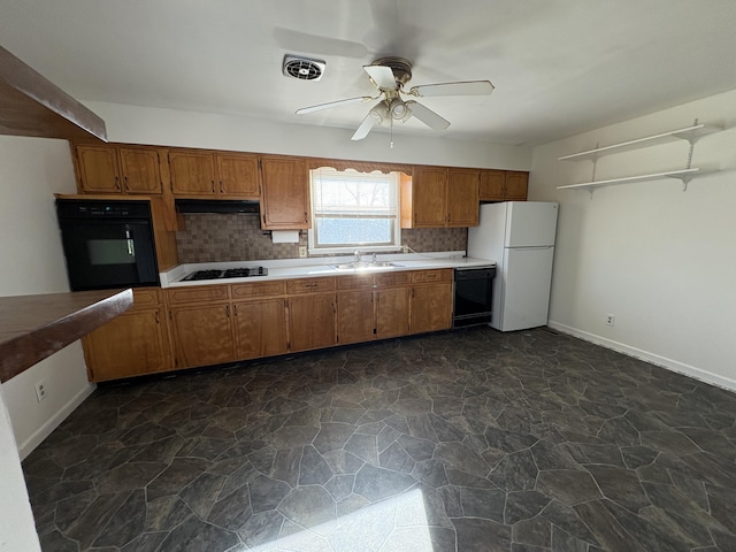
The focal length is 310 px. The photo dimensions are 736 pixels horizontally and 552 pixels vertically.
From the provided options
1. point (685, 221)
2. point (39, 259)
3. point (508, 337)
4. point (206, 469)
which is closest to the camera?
point (206, 469)

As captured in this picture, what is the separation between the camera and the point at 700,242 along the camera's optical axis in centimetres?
281

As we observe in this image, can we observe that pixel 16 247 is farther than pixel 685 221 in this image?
No

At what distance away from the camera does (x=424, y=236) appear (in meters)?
4.42

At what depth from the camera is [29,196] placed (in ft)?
7.38

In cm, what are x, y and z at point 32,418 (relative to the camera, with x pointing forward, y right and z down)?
(209, -227, 96)

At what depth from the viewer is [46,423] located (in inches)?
86.8

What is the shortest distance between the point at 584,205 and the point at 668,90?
1.40 metres

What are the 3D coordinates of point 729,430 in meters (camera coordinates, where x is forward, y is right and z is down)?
(2.19, 2.56, 1.10)

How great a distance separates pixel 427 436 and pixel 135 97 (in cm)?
358

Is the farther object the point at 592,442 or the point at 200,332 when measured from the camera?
the point at 200,332

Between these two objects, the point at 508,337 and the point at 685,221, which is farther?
the point at 508,337

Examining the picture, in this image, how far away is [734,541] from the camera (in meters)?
1.48

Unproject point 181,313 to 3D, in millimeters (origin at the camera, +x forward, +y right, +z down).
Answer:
(2918, -1764, 353)

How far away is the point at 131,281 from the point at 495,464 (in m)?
3.20

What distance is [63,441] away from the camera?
2.16m

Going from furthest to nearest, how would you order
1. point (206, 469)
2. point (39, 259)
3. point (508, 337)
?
point (508, 337) > point (39, 259) > point (206, 469)

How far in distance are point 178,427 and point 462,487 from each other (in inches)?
79.4

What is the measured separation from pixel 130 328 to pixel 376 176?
312 centimetres

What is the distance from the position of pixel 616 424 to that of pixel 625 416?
0.52ft

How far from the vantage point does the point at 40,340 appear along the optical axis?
1.18ft

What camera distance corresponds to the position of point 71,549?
4.78ft

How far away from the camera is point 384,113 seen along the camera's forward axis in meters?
2.19
